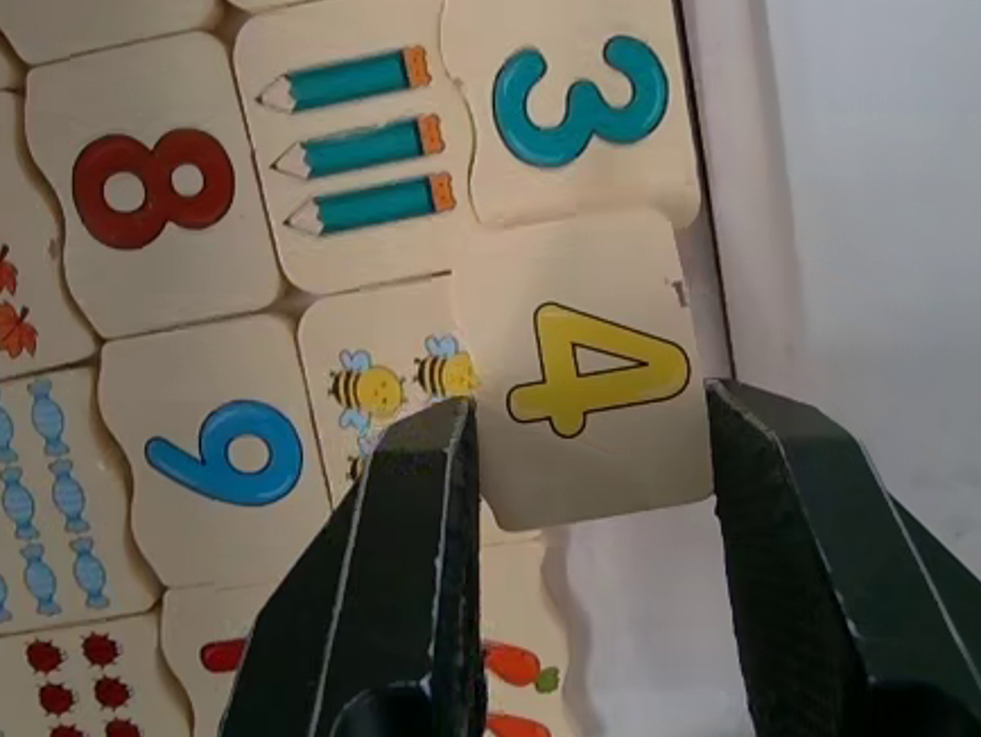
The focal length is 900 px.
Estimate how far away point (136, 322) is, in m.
0.120
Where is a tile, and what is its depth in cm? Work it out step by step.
Location: (134, 127)
Opposite edges: (117, 50), (180, 321)
Size in the image = √((180 - 117)² + (321 - 50)²) = 278 px
Physical size ≈ 3.6 cm
Distance = focal length · physical size / size in the image = 900 · 3.6 / 278 = 11.7 cm
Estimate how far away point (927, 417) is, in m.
0.120
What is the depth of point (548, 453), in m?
0.101
